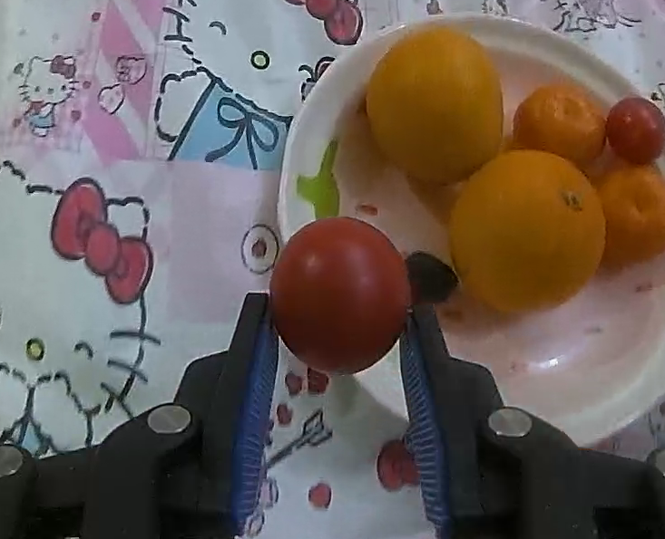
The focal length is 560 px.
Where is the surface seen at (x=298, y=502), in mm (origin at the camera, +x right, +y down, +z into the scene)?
(-12, 87, 194)

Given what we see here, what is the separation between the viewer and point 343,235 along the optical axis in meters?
0.11

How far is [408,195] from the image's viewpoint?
23.6 cm

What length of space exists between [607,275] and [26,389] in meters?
0.24

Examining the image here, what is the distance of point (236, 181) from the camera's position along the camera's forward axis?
0.21m

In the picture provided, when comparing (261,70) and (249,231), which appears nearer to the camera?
(249,231)

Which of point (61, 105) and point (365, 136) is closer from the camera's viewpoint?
point (61, 105)

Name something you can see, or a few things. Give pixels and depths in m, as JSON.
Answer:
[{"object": "pink cartoon-print cloth", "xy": [60, 46], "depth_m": 0.202}, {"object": "red tomato", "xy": [338, 296], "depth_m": 0.105}, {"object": "dark grape", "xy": [431, 274], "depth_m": 0.210}, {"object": "cherry tomato", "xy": [637, 129], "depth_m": 0.214}]

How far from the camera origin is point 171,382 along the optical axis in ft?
0.63

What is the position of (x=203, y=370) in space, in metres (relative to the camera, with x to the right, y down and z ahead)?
(-0.023, 0.019, 0.099)

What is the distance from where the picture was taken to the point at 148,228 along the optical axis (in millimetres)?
201

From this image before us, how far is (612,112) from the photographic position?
0.727 feet

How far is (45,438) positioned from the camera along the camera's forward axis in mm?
170

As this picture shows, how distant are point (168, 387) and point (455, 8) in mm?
223

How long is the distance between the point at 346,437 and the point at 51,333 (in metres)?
0.11

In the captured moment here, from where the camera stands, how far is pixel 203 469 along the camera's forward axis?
7.9cm

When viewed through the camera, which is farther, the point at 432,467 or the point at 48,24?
the point at 48,24

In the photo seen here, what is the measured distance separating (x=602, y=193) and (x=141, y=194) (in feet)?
0.62
